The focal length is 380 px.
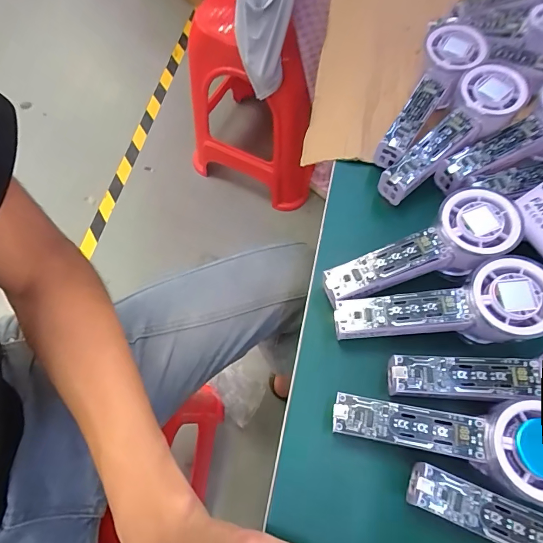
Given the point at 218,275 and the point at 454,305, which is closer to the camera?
the point at 454,305

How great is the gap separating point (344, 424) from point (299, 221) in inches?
42.44

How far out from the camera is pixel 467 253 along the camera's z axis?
278 mm

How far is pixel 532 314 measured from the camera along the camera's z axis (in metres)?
0.254

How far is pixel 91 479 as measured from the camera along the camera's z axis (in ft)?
1.365

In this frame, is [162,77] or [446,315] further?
[162,77]

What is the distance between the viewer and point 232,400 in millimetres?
987

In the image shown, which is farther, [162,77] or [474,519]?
[162,77]

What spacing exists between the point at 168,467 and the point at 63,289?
0.164 metres

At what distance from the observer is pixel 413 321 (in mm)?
273

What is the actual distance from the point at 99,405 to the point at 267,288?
11.55 inches

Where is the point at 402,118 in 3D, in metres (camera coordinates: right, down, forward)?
(0.119, -0.139, 0.349)

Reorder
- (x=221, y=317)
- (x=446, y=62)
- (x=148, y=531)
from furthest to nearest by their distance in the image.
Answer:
(x=221, y=317)
(x=446, y=62)
(x=148, y=531)

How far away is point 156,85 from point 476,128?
154.9 cm

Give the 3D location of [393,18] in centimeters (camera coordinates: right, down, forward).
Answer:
(22.4, -46.6, 70.9)

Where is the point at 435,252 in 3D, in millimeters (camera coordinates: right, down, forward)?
(123, -14, 287)

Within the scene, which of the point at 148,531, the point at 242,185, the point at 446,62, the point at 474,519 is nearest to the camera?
the point at 474,519

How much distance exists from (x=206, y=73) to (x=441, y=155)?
84.9cm

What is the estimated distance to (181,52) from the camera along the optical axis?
164.8cm

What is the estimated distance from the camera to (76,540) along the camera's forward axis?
40.7 cm

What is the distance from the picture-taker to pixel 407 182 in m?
0.332

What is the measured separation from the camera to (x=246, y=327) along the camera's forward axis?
0.521 meters

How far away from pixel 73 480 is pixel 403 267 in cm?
39.4
